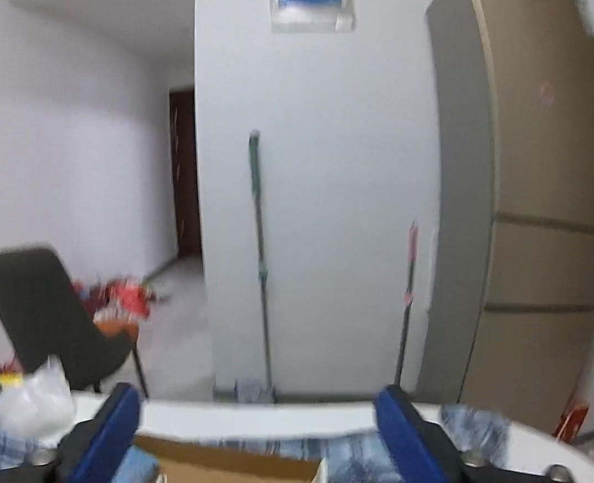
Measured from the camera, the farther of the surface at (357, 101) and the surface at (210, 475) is the surface at (357, 101).
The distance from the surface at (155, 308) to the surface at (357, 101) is 2.32 meters.
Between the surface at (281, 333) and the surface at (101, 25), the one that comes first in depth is the surface at (281, 333).
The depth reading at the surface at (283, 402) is 1.47 meters.
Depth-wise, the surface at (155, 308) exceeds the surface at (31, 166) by 1.02 meters.
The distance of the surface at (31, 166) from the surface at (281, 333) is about 1.87 meters.
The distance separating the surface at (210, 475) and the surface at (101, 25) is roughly 3.16 meters.
